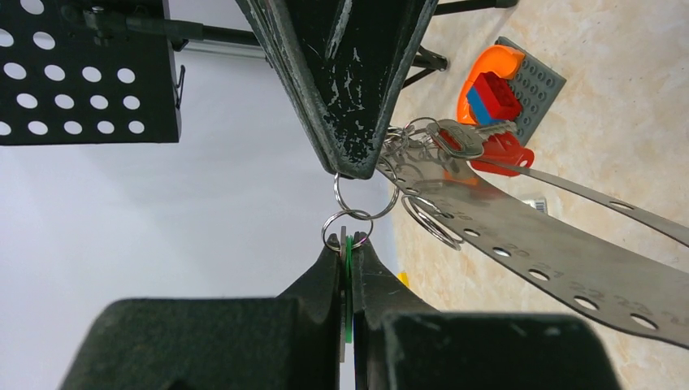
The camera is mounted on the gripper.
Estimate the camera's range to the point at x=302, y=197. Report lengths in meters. 0.806 meters
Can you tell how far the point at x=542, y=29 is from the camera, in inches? 15.8 inches
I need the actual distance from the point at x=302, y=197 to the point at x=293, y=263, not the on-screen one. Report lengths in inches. 6.0 inches
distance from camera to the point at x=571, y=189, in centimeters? 36.3 centimeters
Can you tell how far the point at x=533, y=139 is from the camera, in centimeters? 41.3 centimeters
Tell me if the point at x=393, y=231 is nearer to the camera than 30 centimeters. nope
